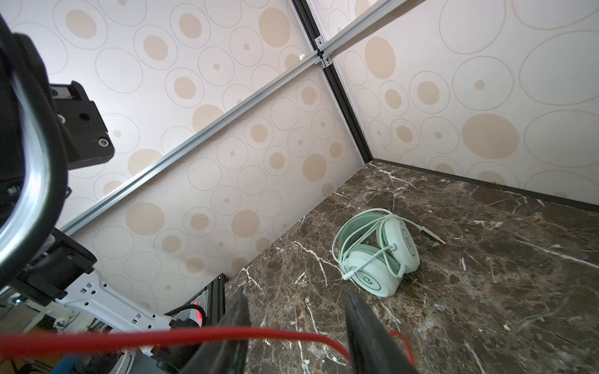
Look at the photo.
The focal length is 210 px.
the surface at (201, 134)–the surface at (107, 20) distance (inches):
13.1
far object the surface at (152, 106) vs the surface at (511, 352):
surface at (152, 106)
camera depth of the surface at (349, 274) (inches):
15.2
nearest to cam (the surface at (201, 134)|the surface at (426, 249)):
surface at (426, 249)
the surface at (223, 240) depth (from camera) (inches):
30.4
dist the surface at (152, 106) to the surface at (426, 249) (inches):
31.2
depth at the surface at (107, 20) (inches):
21.3
